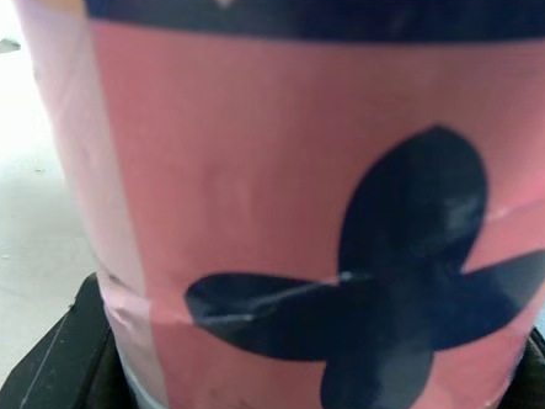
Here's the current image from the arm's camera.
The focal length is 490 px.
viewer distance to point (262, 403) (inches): 2
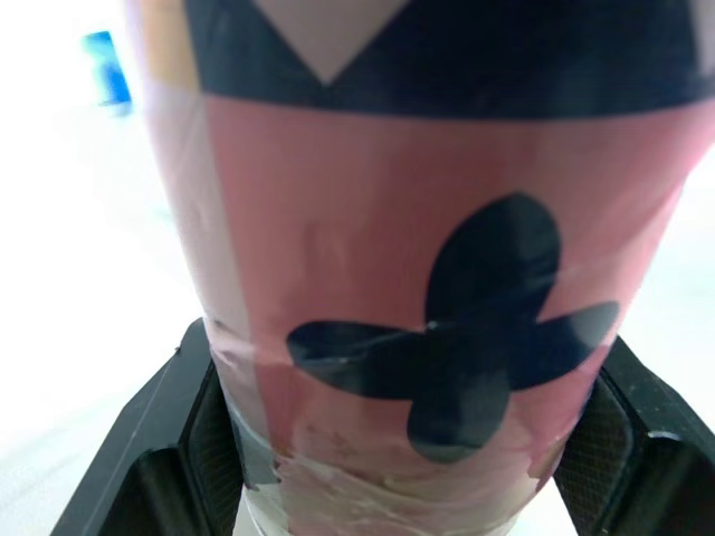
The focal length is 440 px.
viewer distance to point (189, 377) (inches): 3
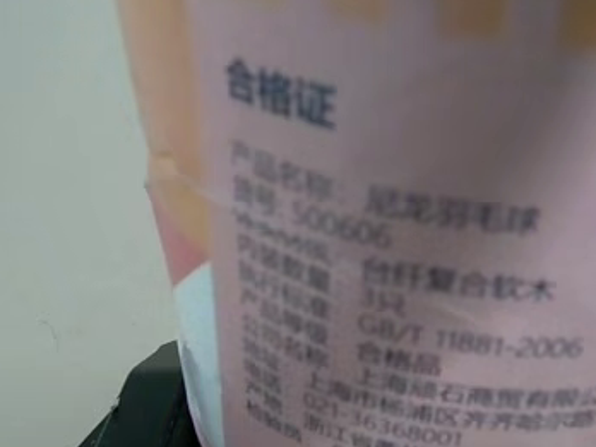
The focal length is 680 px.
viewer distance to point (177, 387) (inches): 3
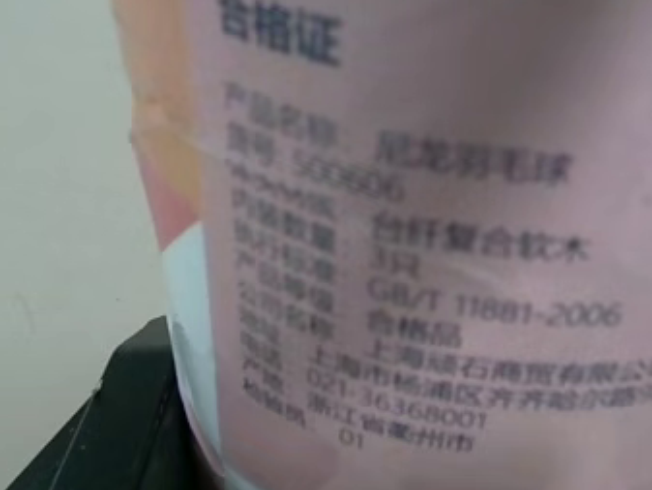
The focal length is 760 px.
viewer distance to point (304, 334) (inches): 2
